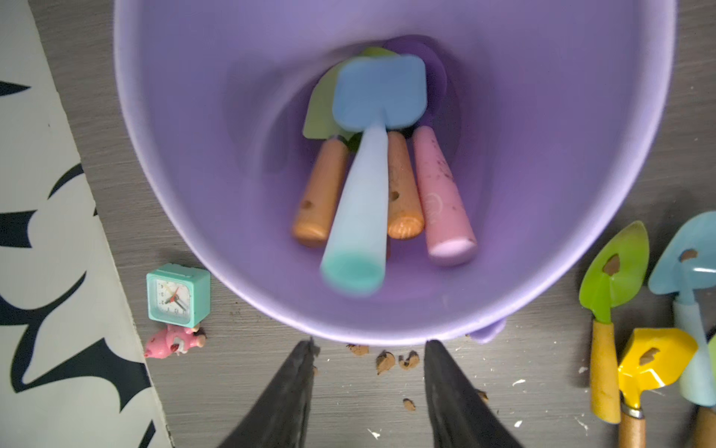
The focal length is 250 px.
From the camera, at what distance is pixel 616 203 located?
0.10 metres

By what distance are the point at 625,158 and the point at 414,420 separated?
36.9 centimetres

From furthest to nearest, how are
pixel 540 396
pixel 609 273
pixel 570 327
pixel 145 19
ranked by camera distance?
1. pixel 540 396
2. pixel 570 327
3. pixel 609 273
4. pixel 145 19

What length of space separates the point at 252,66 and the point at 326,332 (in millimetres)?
151

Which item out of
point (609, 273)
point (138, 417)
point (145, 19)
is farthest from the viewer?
point (138, 417)

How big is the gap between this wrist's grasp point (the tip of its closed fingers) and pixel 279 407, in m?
0.04

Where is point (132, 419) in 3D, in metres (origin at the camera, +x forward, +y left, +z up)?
(0.364, 0.339, -0.278)

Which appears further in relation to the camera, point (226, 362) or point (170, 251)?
point (226, 362)

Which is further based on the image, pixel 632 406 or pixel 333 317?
pixel 632 406

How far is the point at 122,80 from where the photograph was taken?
0.10 m

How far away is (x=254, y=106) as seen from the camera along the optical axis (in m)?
0.16

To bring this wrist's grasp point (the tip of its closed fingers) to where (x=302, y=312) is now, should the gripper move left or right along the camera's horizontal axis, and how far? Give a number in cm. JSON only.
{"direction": "left", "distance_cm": 2.9}

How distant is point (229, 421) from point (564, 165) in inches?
19.16

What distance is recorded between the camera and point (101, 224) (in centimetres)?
32.9

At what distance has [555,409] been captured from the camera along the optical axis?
1.032 feet

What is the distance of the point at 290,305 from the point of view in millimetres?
115

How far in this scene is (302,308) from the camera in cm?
11.6

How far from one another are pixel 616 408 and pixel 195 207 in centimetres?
43.1

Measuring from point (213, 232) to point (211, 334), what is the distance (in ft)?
0.98

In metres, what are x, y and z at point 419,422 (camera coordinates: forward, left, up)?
(0.335, -0.073, -0.259)

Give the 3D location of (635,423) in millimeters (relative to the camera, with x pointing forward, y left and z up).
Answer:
(290, -313, -226)

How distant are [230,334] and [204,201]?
285mm

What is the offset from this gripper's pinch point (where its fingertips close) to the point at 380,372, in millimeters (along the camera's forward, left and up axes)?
(227, -19, -139)

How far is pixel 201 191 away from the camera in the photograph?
0.398ft

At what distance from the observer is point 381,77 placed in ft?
0.53

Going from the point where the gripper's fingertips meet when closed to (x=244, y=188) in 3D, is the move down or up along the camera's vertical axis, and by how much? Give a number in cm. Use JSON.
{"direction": "up", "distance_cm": 6.5}

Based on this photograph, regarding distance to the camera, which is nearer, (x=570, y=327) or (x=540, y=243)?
(x=540, y=243)
